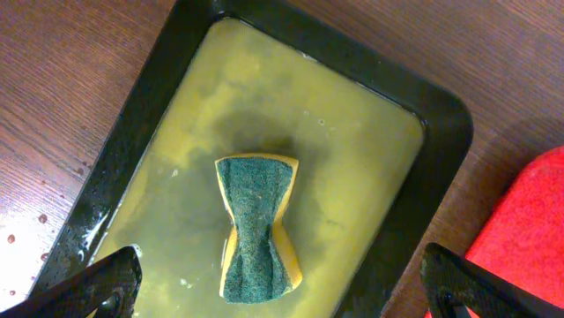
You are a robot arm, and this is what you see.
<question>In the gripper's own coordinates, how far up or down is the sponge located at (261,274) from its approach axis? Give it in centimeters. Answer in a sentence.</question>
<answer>The up/down offset of the sponge located at (261,274) from the tool axis, in the tool frame, is 7.2cm down.</answer>
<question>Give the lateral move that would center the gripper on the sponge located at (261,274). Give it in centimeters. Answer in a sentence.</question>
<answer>Measured sideways from the fingers, the position of the sponge located at (261,274) is 1.3cm left.</answer>
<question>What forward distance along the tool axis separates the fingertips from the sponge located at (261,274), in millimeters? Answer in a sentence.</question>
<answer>The forward distance from the fingertips along the tool axis to the sponge located at (261,274) is 59mm.</answer>
